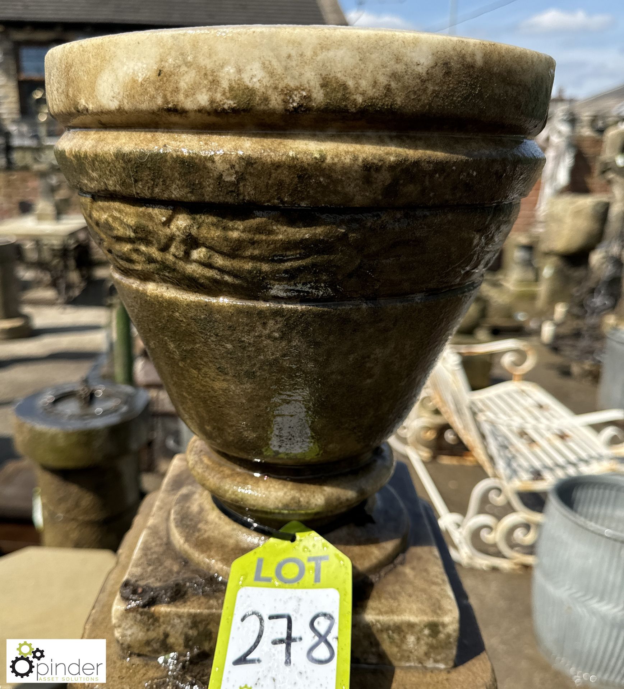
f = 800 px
Straight-line distance, the urn flared lip at (297, 80) to the square stone plinth at (198, 596): 13.8 in.
Straight-line distance, point (190, 181) to point (393, 40): 5.3 in.
Straight-line distance, point (208, 235) to point (327, 344): 3.9 in.
The offset in depth of the square stone plinth at (198, 596) relative to the urn flared lip at (297, 80) is 5.2 in.
Seen from the camera, point (208, 235) lies at a depth of 18.0 in.
The camera sees point (393, 40) at a depth of 16.9 in.
